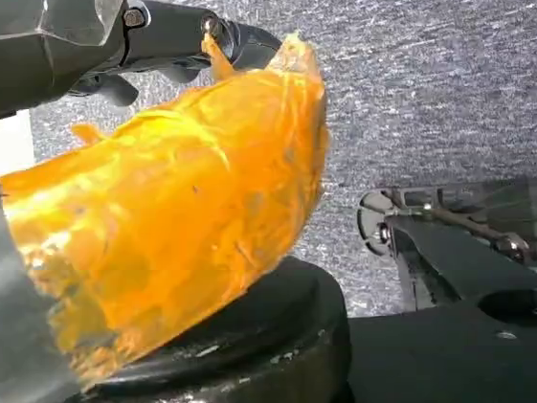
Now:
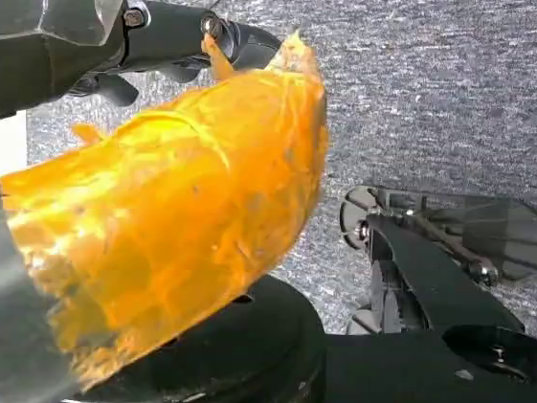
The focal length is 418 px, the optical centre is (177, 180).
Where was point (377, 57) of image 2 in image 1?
[366, 62]
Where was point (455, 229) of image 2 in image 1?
[478, 218]
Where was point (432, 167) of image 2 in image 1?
[442, 160]
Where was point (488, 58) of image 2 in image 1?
[475, 45]
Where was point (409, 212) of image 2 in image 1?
[427, 207]
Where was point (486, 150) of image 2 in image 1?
[493, 133]
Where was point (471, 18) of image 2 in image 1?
[450, 10]
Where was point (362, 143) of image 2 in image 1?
[367, 147]
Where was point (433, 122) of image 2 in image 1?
[433, 114]
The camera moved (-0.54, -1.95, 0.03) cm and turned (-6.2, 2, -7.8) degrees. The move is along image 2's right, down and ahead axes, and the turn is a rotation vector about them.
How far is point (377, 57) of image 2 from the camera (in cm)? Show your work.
Match in image 1: (366, 62)
Lens distortion: small
Corrected for the turn = (366, 62) rotated by (6.2, -2, 7.8) degrees = (372, 41)
Shift in y = 41 - 57 = -16 px
Pixels from centre = 41 - 180 = -139 px
Depth = (focal length · move down - pixels from centre · move ahead) / shift = (418 · (-1.95) - (-139) · 0.03) / (-16) = (-815.1 - (-4.17)) / (-16) = -810.93 / (-16) = 50.7 cm
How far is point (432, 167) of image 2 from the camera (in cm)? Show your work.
Match in image 1: (442, 160)
Lens distortion: small
Corrected for the turn = (442, 160) rotated by (6.2, -2, 7.8) degrees = (427, 150)
Shift in y = 150 - 167 = -17 px
Pixels from centre = 150 - 180 = -30 px
Depth = (focal length · move down - pixels from centre · move ahead) / shift = (418 · (-1.95) - (-30) · 0.03) / (-17) = (-815.1 - (-0.9)) / (-17) = -814.2 / (-17) = 47.9 cm
